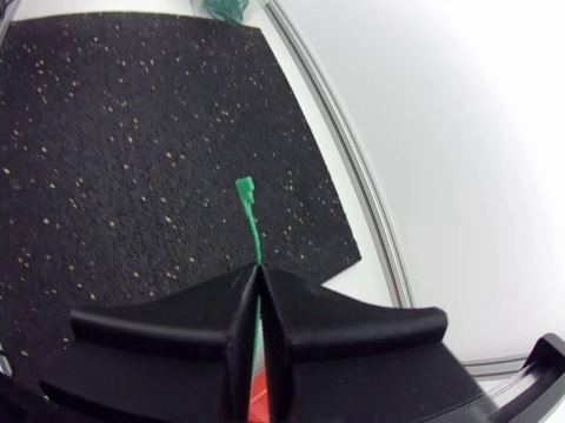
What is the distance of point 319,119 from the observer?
0.586 metres

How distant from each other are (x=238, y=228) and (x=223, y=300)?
31.2 centimetres

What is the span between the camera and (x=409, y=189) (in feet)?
1.757

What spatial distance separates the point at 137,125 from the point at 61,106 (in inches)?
4.76

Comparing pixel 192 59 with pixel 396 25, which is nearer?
pixel 192 59

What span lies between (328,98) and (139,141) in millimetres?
442

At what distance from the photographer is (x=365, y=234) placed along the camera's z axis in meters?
0.563

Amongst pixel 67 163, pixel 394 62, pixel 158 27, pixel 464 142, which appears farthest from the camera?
pixel 394 62

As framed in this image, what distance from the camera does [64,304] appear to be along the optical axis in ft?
0.675

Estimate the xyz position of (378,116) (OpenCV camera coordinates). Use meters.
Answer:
(0.218, -0.209, 0.547)

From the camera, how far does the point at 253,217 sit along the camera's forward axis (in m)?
0.389

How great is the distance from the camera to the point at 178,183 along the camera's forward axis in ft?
1.096

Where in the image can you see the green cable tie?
(245,189)

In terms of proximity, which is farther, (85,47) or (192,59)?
(192,59)

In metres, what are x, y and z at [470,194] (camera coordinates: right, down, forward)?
(0.372, -0.028, 0.434)

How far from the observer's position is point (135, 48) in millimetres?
341

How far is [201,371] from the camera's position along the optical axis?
1.38 inches

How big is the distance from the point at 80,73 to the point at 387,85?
23.13 inches
